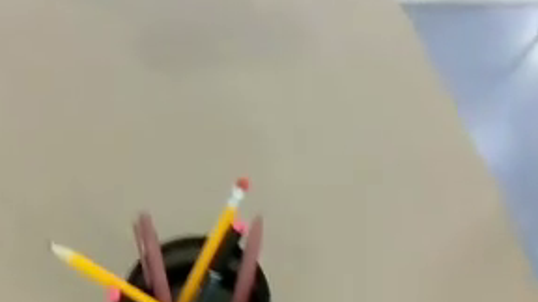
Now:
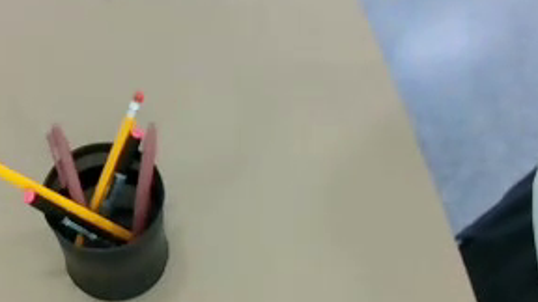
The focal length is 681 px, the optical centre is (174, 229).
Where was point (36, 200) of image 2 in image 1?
[121, 299]
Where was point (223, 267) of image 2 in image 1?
out of view
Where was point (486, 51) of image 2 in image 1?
[530, 153]
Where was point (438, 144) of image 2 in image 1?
hidden
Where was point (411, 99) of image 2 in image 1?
hidden
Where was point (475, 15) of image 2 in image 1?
[518, 117]
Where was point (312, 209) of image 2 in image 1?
out of view
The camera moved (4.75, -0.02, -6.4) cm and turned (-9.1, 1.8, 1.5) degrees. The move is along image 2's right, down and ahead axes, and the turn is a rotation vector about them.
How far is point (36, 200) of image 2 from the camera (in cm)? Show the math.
Match in image 1: (121, 299)
Lens distortion: small
Corrected for the turn = (121, 299) rotated by (9.1, -1.8, -1.5) degrees = (100, 192)
Parallax in x = 100 - 36 = 64 px
Pixels from centre = 100 - 174 = -74 px
Depth = (focal length · move right - pixels from centre · move ahead) / parallax = (681 · 4.75 - (-74) · (-6.4)) / 64 = (3234.75 - 473.6) / 64 = 2761.15 / 64 = 43.1 cm
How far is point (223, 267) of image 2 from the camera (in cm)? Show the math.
Match in image 1: out of view, so can't triangulate
Depth ≈ 52.9 cm
